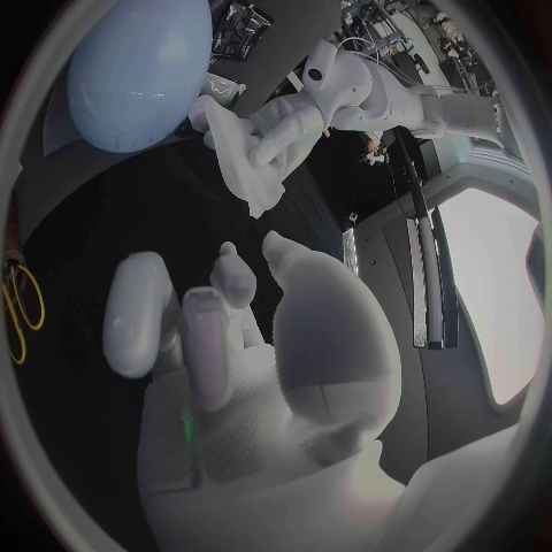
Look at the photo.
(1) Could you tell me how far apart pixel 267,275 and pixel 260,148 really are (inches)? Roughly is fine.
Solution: Approx. 32 inches
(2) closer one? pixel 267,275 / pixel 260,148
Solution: Pixel 260,148
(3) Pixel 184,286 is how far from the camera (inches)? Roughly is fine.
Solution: Approx. 23 inches
